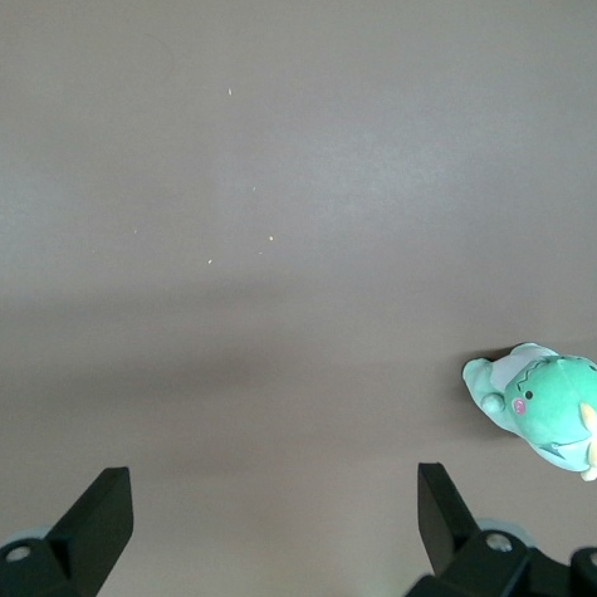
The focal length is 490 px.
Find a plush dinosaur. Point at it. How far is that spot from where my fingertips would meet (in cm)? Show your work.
Where the fingertips would meet: at (275, 474), depth ~ 16.4 cm
Plush dinosaur: at (553, 399), depth ~ 44.9 cm
Ahead = object depth - fingertip depth = 44.9 - 16.4 = 28.5 cm
Right of the fingertips ~ 24.0 cm
Down from the fingertips ~ 3.5 cm
Total distance = sqrt(ahead**2 + right**2 + down**2) = sqrt(28.5**2 + 24.0**2 + 3.5**2) = 37.4 cm
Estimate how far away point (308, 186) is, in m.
0.584
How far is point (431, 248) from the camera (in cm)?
59.6
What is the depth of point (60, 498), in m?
0.644
